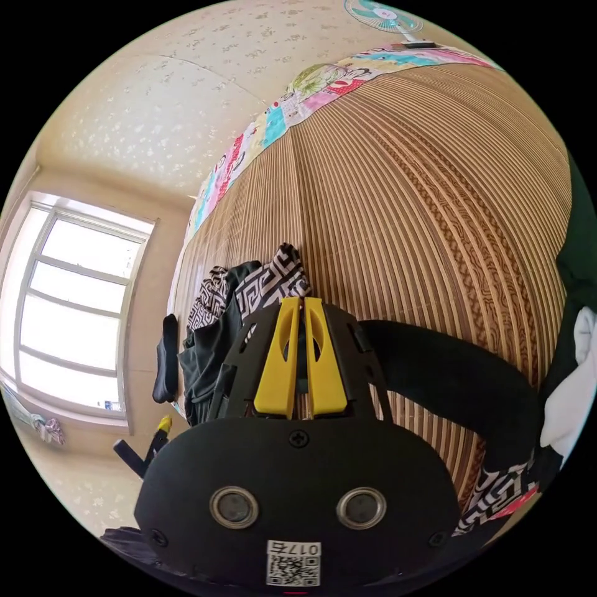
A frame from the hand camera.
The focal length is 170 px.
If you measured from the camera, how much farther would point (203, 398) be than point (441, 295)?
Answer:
0.213 m
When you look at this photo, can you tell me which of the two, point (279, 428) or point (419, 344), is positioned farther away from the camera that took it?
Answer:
Point (419, 344)
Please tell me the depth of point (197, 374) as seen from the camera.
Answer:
0.383 m
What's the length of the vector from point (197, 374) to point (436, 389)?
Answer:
0.473 m
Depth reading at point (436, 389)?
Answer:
0.097 m
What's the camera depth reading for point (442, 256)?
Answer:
0.128 m
